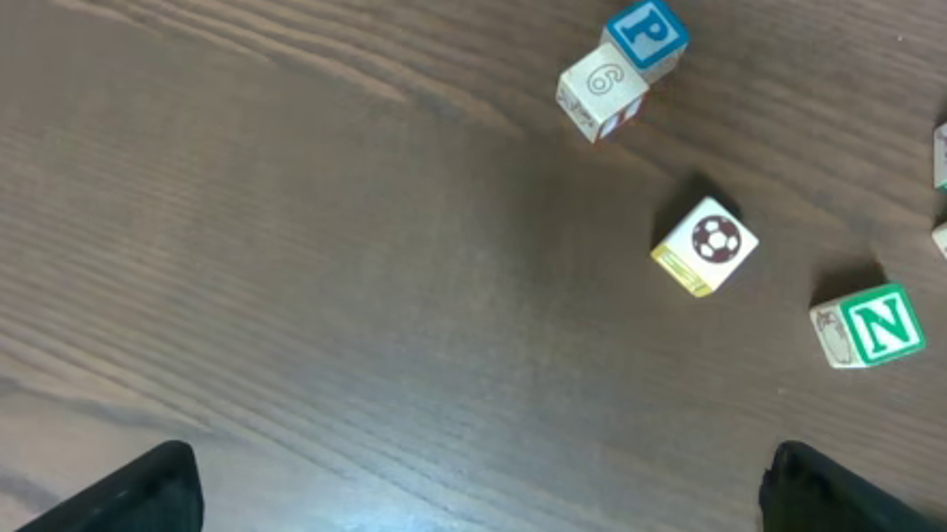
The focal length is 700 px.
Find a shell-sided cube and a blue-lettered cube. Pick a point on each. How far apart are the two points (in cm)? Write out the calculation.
Shell-sided cube: at (710, 244), depth ≈ 30.3 cm
Blue-lettered cube: at (648, 33), depth ≈ 32.5 cm
Offset in the image plane ≈ 10.1 cm
Depth offset = 32.5 - 30.3 = 2.2 cm
Distance = √(offset in the image plane² + depth offset²) = √(10.1² + 2.2²) = 10.3 cm
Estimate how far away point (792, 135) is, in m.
0.343
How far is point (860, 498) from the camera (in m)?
0.076
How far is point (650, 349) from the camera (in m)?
0.325
